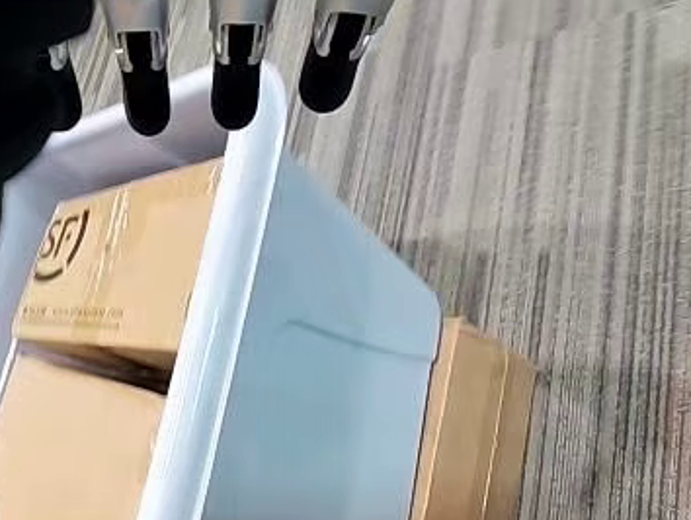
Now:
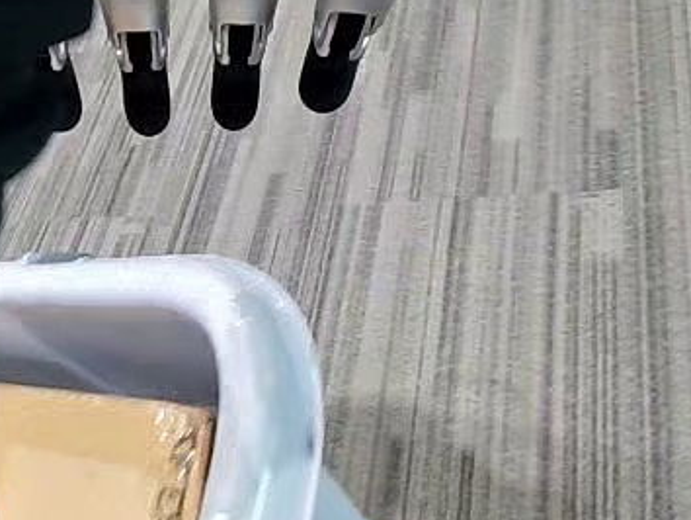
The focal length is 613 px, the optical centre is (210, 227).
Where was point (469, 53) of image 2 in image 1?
out of view
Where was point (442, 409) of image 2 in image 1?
[522, 222]
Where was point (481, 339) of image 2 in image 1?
[557, 157]
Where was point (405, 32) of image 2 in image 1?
out of view
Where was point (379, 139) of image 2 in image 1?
out of view
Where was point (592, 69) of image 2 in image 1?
out of view
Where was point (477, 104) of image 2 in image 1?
out of view
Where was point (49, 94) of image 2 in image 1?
on the gripper
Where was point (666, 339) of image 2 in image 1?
out of view
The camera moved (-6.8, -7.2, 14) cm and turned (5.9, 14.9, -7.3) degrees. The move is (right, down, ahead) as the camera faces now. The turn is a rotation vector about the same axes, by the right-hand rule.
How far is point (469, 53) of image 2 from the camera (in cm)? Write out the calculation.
Same point in image 1: out of view, so can't triangulate
Depth ≈ 76.1 cm
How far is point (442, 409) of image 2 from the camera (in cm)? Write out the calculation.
Same point in image 1: (522, 222)
Lens distortion: small
With the camera's turn undone = (522, 222) rotated by (-5.9, -14.9, 7.3) degrees = (337, 310)
Parallax in x = 337 − 442 = -105 px
Pixels from centre = 337 − 210 = 127 px
Depth = (focal length × move right − pixels from centre × move ahead) / parallax = (613 × (-6.8) − 127 × 14) / (-105) = (-4168.4 − 1778) / (-105) = -5946.4 / (-105) = 56.6 cm
